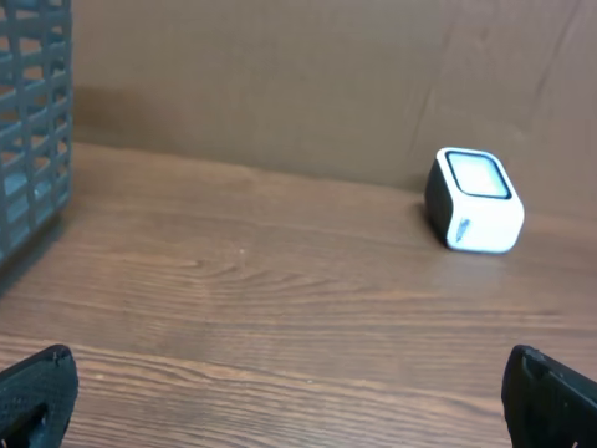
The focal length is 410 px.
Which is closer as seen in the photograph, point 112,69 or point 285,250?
point 285,250

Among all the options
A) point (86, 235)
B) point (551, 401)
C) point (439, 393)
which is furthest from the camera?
point (86, 235)

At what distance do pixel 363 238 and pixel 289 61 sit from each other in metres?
0.265

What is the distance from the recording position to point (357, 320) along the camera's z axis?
1.182 ft

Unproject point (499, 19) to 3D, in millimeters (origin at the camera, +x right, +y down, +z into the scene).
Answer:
(253, -259, 516)

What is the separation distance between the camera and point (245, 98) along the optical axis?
58.4 cm

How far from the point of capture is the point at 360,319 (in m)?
0.362

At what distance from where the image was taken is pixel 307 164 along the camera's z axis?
629 mm

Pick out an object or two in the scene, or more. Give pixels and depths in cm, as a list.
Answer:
- scanner (475, 200): 47.4 cm

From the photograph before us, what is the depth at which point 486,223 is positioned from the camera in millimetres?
476

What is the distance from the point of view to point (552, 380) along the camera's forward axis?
0.255 feet

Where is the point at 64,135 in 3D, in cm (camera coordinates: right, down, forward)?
(-21.2, -8.0, 35.5)

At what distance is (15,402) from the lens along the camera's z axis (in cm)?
6.8

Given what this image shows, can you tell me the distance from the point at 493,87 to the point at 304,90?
0.258 meters

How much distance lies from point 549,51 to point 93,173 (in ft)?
2.024

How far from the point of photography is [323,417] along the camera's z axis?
0.892ft

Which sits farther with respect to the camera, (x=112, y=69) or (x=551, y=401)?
(x=112, y=69)

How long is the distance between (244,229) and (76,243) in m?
0.173
